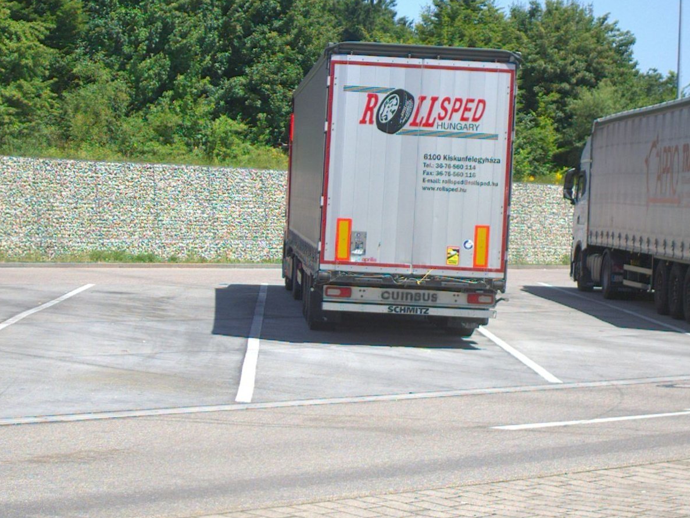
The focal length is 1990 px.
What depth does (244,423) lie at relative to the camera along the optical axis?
1678 centimetres

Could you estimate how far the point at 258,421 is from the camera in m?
17.0

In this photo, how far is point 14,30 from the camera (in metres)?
52.4

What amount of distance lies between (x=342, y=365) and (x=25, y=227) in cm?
2741

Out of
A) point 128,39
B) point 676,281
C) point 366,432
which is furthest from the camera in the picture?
point 128,39

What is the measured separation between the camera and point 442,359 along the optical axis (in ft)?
81.4

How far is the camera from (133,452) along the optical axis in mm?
14161

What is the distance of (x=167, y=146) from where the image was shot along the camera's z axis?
5562cm

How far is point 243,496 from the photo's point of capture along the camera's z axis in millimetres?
11651

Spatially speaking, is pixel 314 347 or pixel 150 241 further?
pixel 150 241

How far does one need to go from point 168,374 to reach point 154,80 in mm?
35822

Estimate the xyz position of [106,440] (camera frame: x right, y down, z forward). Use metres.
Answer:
(-1.81, 1.37, 15.07)

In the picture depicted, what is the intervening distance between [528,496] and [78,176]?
4089 cm

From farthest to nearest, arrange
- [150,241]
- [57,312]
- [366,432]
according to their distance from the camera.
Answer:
[150,241], [57,312], [366,432]

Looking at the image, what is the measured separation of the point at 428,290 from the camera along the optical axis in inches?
1062

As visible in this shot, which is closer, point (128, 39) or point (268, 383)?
point (268, 383)

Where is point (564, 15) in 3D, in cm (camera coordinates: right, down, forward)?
(803, -886, 7345)

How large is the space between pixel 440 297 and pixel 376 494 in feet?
49.9

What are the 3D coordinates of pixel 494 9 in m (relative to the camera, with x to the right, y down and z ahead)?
(5.29, -8.72, 70.48)

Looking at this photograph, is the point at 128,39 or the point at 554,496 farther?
the point at 128,39

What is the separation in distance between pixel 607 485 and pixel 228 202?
43274 mm

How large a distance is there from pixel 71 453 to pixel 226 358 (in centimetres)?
936

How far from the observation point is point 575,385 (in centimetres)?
2230
